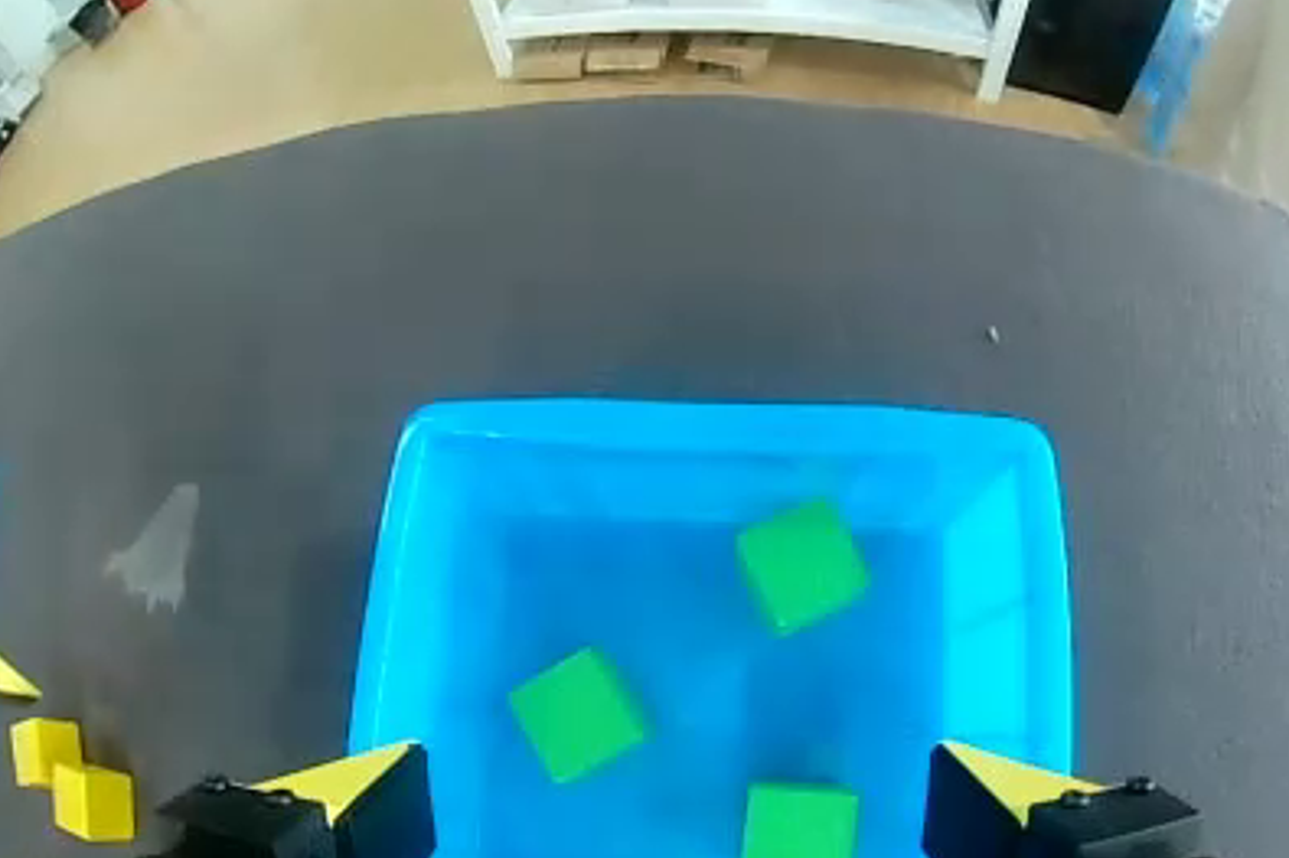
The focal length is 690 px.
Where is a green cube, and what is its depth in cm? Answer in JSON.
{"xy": [575, 712], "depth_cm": 19.0}
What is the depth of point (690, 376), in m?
0.248
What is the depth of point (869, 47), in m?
1.246
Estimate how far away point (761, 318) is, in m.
0.254
